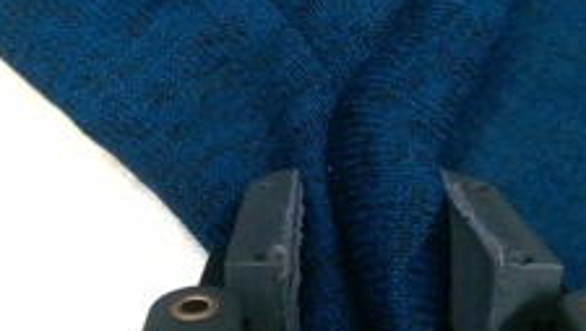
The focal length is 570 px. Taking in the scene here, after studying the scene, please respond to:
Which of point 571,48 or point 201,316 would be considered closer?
point 201,316

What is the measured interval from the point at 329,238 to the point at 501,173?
3.8 cm

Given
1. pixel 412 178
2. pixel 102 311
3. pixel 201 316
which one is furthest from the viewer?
pixel 102 311

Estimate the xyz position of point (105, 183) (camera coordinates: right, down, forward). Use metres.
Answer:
(-0.038, 0.004, 0.117)

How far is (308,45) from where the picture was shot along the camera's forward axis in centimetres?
11.6

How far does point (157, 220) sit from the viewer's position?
0.356ft

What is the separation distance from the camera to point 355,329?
91 mm

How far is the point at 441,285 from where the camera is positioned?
3.46 inches

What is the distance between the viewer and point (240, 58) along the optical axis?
11.4 centimetres

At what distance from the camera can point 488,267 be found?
72mm

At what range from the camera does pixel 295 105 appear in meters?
0.109

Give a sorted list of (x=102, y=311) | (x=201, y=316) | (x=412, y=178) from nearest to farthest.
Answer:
(x=201, y=316)
(x=412, y=178)
(x=102, y=311)

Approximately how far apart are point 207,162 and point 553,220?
0.214ft

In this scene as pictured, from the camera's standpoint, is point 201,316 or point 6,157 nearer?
point 201,316

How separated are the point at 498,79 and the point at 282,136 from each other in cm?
5.0

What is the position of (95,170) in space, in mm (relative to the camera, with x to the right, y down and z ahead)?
(-41, 1, 119)

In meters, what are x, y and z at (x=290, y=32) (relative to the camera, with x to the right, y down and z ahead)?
(0.000, -0.027, 0.116)

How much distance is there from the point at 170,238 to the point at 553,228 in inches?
2.81

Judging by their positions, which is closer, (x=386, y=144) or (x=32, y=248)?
(x=386, y=144)

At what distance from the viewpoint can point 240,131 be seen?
106 millimetres

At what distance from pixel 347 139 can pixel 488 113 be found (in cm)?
3.4

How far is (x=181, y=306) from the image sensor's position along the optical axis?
6.7 centimetres
